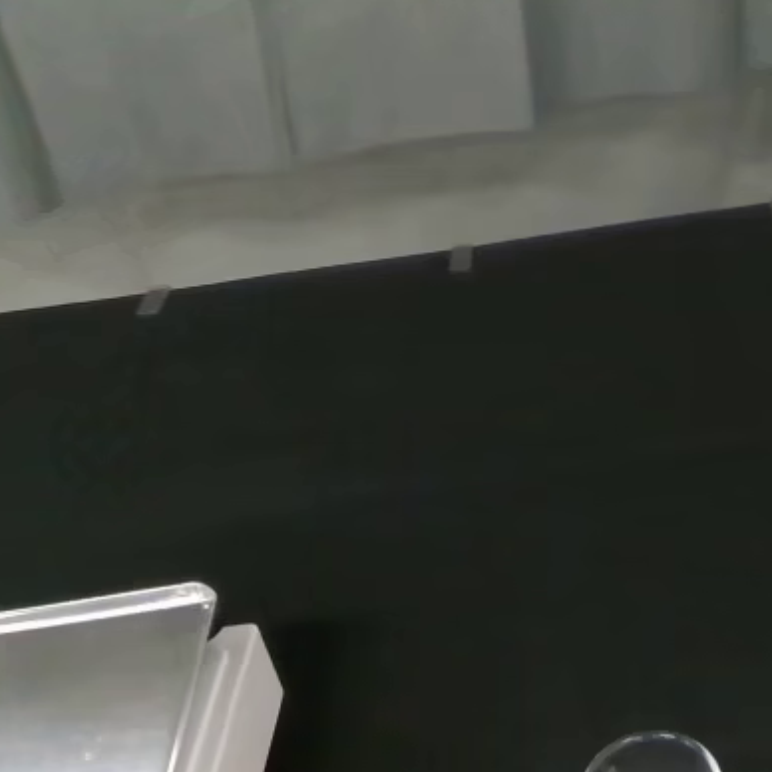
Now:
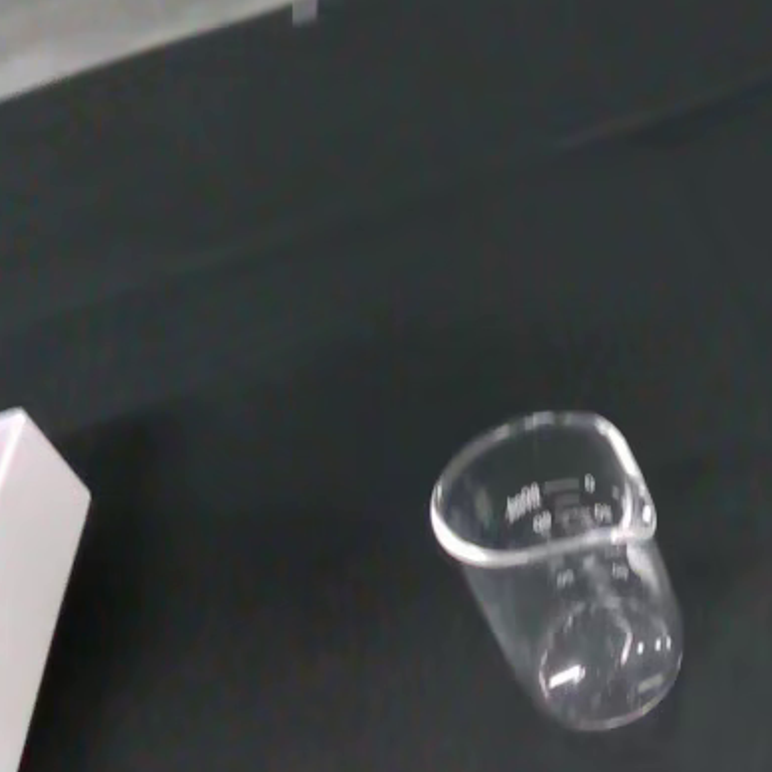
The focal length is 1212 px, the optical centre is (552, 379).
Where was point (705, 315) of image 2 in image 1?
[770, 630]
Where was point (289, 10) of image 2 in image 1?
[447, 259]
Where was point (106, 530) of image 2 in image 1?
[292, 721]
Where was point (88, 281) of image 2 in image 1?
[276, 489]
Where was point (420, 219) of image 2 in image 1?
[550, 490]
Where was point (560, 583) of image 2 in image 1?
out of view
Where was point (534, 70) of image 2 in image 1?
[649, 368]
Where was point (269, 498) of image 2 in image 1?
[421, 720]
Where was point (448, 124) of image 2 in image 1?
[576, 404]
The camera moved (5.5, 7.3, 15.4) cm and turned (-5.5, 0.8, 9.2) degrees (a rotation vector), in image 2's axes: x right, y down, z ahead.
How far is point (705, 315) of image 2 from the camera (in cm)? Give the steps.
In image 1: (770, 630)
Lens distortion: small
With the camera's turn undone = (770, 630) rotated by (5.5, -0.8, -9.2) degrees = (777, 475)
Disparity in y = 475 - 315 = 160 px
Pixels from centre = 475 - 379 = 96 px
Depth = (focal length * move down - pixels from centre * move ahead) / disparity = (1212 * 7.3 - 96 * 15.4) / 160 = (8847.6 - 1478.4) / 160 = 7369.2 / 160 = 46.1 cm
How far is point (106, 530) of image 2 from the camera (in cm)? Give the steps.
In image 1: (292, 721)
Lens distortion: small
With the camera's turn undone = (292, 721) rotated by (5.5, -0.8, -9.2) degrees = (328, 637)
Disparity in x = 328 - 106 = 222 px
Pixels from centre = 328 - 552 = -224 px
Depth = (focal length * move right - pixels from centre * move ahead) / disparity = (1212 * 5.5 - (-224) * 15.4) / 222 = (6666 - (-3449.6)) / 222 = 10115.6 / 222 = 45.6 cm
